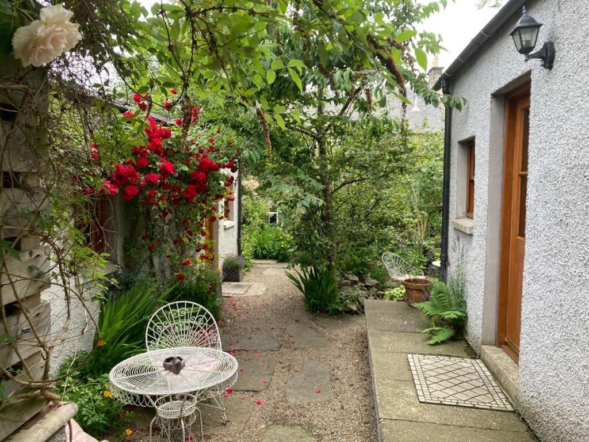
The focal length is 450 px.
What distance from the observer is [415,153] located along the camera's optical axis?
7012 millimetres

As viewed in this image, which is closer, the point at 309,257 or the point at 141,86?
the point at 141,86

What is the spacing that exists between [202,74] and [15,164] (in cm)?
121

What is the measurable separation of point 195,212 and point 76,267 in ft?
14.1

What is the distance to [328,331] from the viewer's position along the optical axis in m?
6.42

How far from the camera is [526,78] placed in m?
3.49

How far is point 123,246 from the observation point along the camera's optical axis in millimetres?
5207

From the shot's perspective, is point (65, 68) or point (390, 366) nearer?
point (65, 68)

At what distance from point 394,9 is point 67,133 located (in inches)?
230

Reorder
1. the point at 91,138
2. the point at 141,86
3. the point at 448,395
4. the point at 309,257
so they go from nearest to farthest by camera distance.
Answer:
the point at 91,138, the point at 141,86, the point at 448,395, the point at 309,257

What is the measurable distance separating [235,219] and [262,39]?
6.52 meters

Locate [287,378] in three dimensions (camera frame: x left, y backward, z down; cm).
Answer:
(7, -483, 169)

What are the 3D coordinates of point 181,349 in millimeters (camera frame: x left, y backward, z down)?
(983, -3904, 1113)

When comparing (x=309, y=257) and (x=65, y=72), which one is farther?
(x=309, y=257)

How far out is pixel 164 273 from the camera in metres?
5.97

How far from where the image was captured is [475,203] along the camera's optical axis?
4.61 meters

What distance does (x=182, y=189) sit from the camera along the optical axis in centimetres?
527

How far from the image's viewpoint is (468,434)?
9.46 ft

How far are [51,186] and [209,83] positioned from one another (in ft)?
3.40

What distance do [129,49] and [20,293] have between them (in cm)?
96

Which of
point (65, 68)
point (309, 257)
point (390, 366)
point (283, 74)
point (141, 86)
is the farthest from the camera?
point (309, 257)

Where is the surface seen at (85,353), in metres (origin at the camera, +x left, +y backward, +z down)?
(1.82, -3.92, 1.15)

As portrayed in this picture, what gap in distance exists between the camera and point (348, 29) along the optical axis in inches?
57.9
